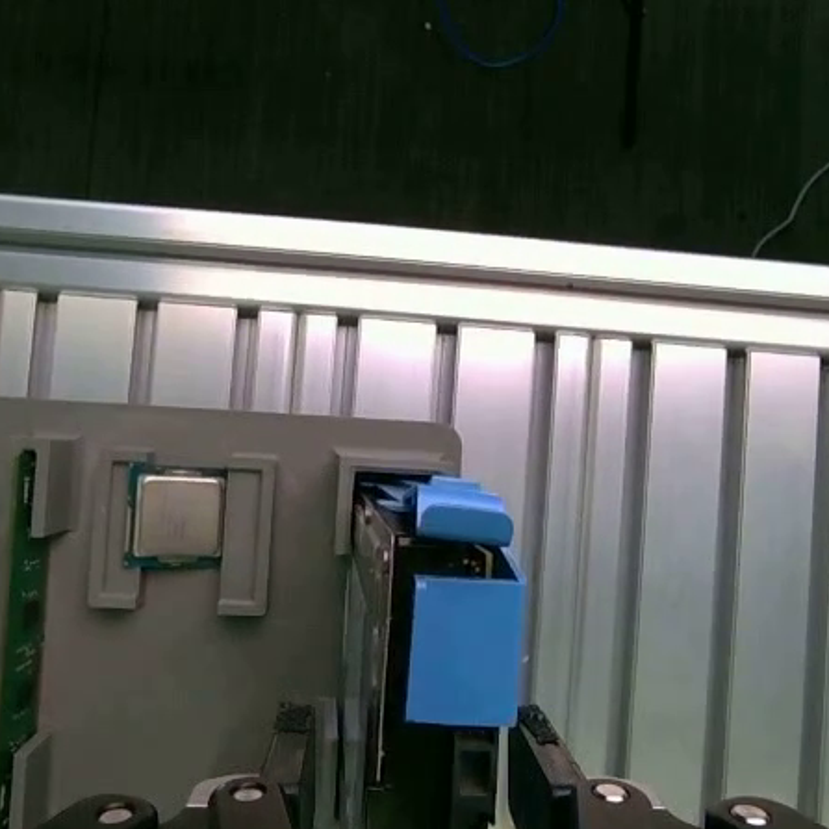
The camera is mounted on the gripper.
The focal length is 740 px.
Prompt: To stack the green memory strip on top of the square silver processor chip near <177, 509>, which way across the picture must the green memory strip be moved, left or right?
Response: Right

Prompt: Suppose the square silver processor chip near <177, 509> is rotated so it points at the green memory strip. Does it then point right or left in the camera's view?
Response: Left

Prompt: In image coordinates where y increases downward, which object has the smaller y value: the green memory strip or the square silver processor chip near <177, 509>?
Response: The square silver processor chip

